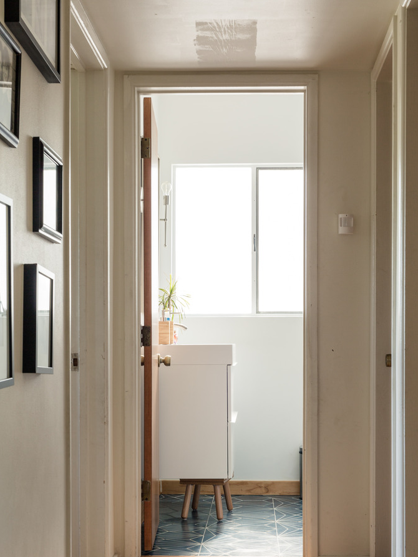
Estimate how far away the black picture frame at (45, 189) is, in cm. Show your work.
Opposite edges: (46, 143), (46, 238)
Real span ~ 26.8 cm
Apparent span = 238 - 143 = 95 px
Focal length ~ 620 px
Distance from the camera = focal length * real span / apparent span = 620 * 26.8 / 95 = 174.9 cm
